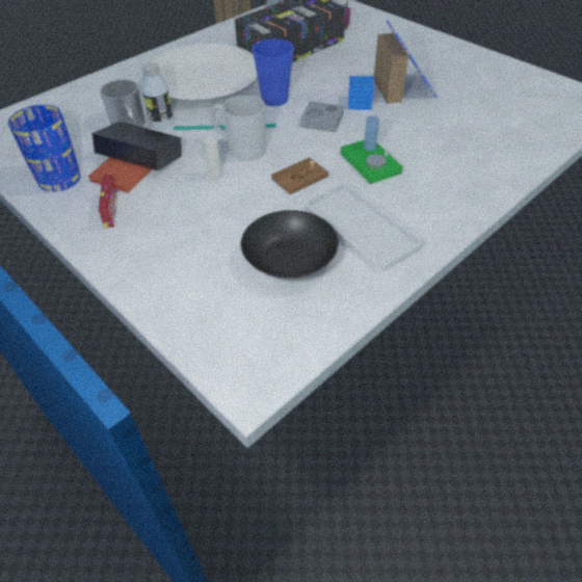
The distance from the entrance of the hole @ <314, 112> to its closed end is 0.8cm.
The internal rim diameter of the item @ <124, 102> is 6.6cm.
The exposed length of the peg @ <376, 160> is 0.8cm.
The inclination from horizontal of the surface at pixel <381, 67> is 90°.
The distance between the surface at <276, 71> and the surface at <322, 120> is 13.1cm.
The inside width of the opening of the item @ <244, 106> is 6.9cm.
